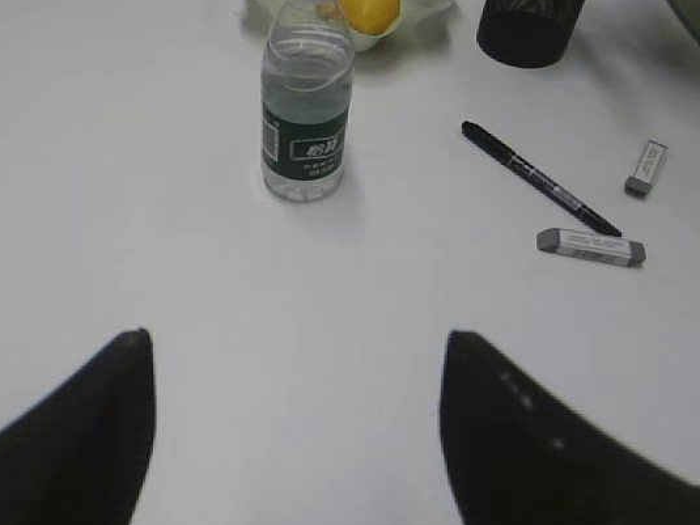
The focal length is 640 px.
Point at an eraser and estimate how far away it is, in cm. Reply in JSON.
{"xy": [599, 248], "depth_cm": 42.7}
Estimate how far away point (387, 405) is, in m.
0.36
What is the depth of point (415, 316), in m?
0.40
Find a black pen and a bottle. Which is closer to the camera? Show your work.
Black pen: at (486, 142), depth ≈ 49.6 cm
Bottle: at (309, 54), depth ≈ 37.4 cm
Compare the depths: 37.4 < 49.6
Answer: bottle
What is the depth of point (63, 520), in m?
0.08
